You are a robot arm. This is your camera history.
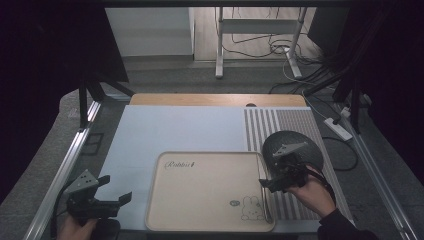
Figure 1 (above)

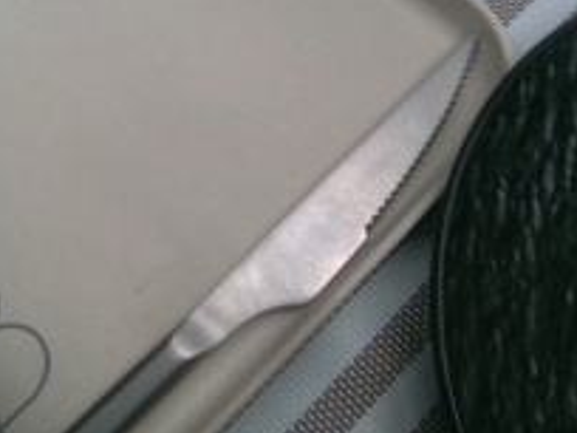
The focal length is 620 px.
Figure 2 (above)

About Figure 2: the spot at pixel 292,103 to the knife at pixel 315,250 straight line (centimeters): 4.8
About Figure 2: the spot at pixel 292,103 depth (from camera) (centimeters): 19.2
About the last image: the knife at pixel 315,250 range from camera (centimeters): 17.5
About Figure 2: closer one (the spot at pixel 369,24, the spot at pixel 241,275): spot at pixel 241,275
